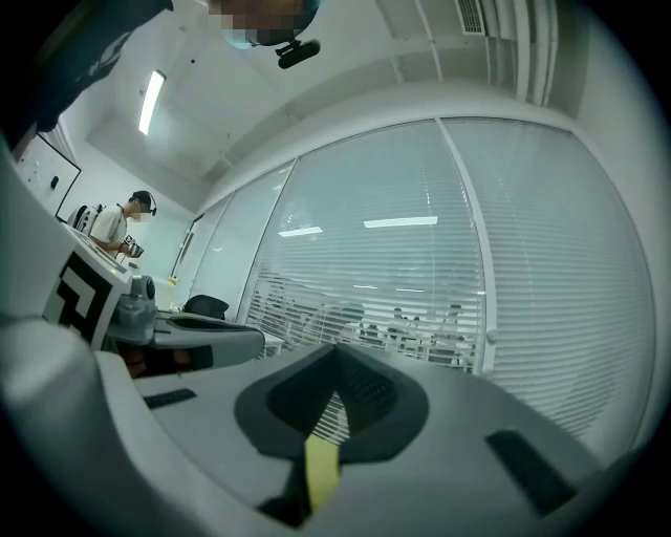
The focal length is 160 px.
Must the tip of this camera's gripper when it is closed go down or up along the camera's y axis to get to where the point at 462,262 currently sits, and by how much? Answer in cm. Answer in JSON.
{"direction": "up", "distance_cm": 6.8}

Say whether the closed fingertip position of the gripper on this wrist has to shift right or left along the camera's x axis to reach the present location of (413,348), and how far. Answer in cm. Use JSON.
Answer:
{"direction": "right", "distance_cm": 23.0}

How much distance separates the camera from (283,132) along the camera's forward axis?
1.72m

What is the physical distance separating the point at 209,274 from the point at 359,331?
1.34m

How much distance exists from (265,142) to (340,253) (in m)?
2.57

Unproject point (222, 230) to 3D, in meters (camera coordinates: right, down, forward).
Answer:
(-1.104, -0.365, 1.335)

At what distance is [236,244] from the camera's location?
1.05 meters

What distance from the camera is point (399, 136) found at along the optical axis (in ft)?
2.35

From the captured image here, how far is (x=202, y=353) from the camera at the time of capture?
8.4cm

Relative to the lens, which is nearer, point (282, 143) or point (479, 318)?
point (479, 318)

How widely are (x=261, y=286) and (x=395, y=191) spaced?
2.564 ft

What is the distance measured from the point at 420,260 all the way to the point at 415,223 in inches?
5.62

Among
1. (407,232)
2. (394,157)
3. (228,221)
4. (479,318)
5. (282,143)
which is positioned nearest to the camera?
(479,318)

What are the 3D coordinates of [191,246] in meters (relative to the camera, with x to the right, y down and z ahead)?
(-2.129, -0.303, 1.845)

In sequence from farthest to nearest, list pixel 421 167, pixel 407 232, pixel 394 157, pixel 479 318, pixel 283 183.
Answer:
1. pixel 283 183
2. pixel 394 157
3. pixel 421 167
4. pixel 407 232
5. pixel 479 318

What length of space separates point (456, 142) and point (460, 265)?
0.65 metres

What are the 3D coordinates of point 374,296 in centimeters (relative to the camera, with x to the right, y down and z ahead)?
(12.8, 9.4, 50.5)

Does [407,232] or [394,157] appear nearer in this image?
[407,232]

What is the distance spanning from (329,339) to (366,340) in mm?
133

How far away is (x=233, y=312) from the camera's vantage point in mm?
793

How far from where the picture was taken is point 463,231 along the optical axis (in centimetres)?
42.9

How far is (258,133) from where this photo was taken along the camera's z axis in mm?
1834

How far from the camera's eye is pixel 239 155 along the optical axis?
2152 millimetres

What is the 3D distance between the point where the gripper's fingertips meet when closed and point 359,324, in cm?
42.2

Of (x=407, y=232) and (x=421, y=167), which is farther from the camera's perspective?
(x=421, y=167)

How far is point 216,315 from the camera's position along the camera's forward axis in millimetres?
689

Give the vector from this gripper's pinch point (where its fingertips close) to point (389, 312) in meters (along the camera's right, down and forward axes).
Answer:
(0.173, 0.085, 0.360)
